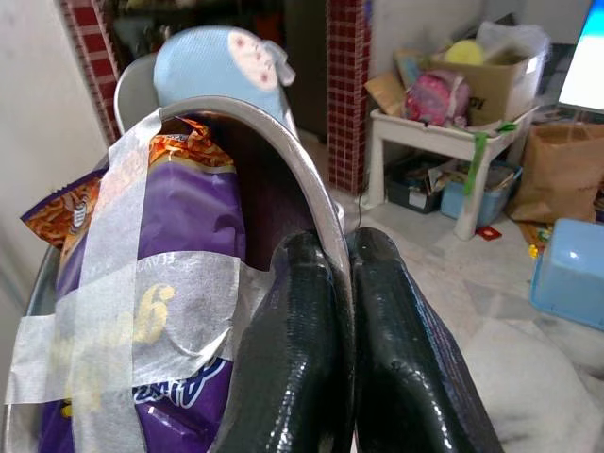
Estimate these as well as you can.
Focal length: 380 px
From the lens, point x=347, y=397 is about 7 centimeters away.
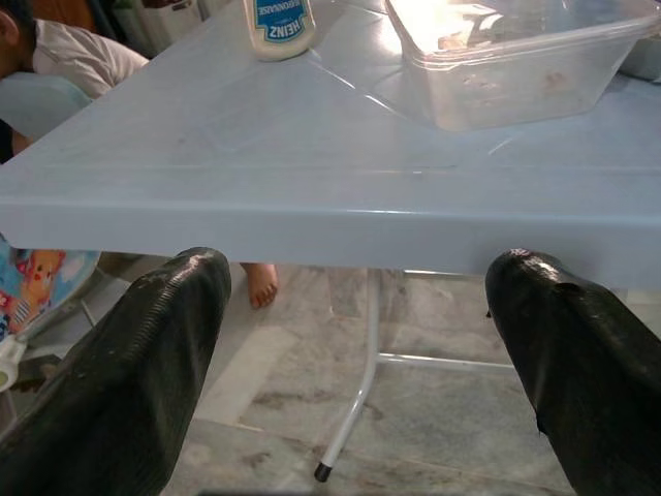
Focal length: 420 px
From the lens, point x=200, y=164 is about 26 centimeters away.
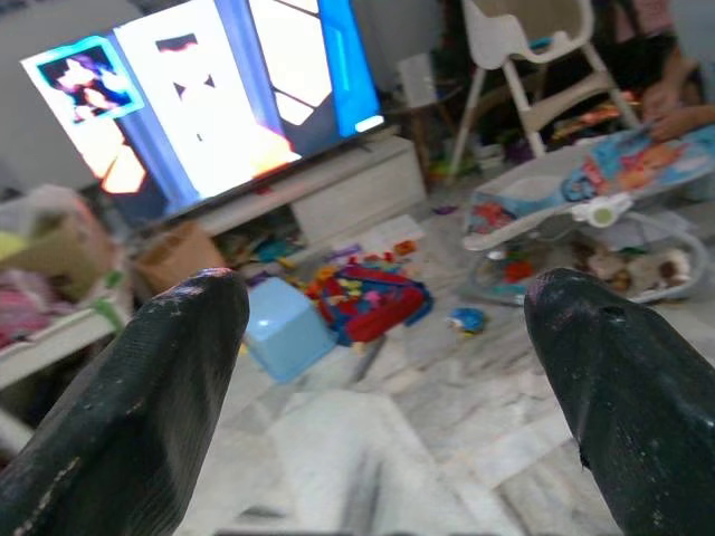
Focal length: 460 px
From the lens, point x=561, y=201 is about 131 centimeters away.
